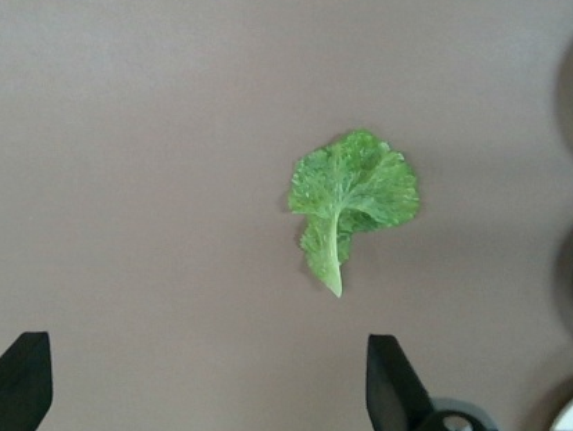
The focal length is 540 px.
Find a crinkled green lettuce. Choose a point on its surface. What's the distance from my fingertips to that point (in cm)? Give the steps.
Where the fingertips would meet: at (208, 365), depth: about 16.4 cm
Crinkled green lettuce: at (353, 185), depth: about 55.8 cm
Ahead = object depth - fingertip depth = 55.8 - 16.4 = 39.4 cm
Right of the fingertips: about 12.6 cm
Down from the fingertips: about -3.9 cm
Straight-line distance = sqrt(ahead^2 + right^2 + down^2) = sqrt(39.4^2 + 12.6^2 + (-3.9)^2) = 41.5 cm
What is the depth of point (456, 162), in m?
0.569
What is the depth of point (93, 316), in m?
0.608
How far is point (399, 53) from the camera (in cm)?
55.7
